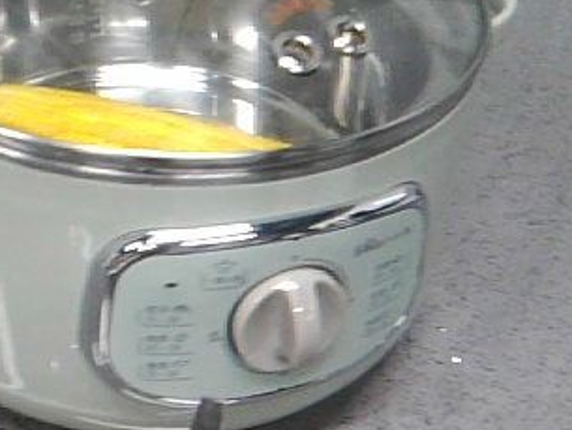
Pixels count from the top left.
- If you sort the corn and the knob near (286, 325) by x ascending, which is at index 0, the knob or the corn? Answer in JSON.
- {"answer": "the corn"}
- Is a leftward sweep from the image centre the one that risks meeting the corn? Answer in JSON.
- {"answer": "yes"}
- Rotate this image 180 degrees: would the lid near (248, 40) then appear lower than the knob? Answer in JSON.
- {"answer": "yes"}
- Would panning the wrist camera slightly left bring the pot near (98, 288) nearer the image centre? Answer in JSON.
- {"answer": "yes"}
